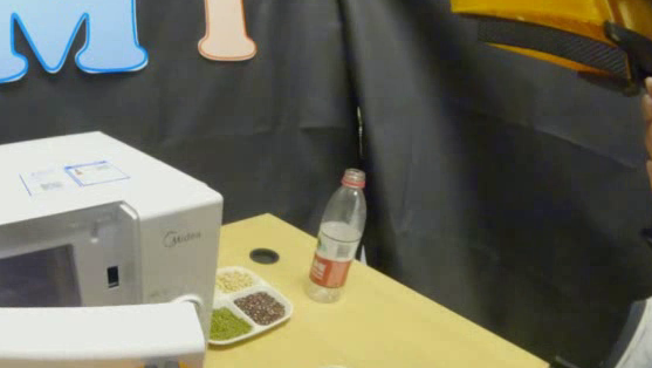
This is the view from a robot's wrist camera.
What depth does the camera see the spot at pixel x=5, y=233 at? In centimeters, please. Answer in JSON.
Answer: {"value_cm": 16.9}
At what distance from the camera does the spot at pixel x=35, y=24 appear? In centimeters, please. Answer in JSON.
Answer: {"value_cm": 43.5}
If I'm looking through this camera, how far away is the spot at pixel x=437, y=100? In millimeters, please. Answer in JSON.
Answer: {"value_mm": 965}
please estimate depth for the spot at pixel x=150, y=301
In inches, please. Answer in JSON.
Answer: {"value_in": 10.6}
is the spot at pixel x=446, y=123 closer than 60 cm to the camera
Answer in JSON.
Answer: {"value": false}
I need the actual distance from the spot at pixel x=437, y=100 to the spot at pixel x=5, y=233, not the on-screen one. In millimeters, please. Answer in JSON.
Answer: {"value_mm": 990}
